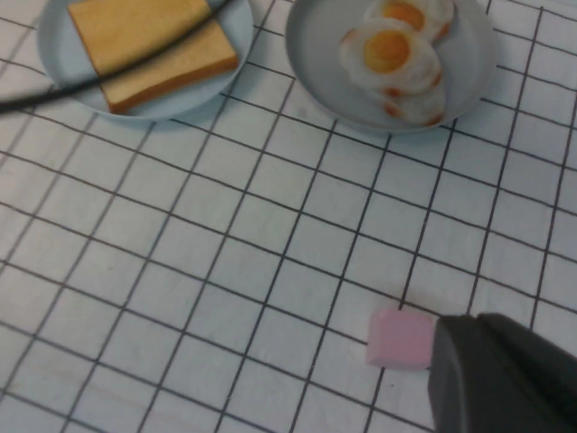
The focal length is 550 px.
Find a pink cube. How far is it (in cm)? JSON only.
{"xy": [400, 348], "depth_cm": 36.9}
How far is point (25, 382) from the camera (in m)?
0.385
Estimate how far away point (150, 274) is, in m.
0.419
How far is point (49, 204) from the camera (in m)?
0.438
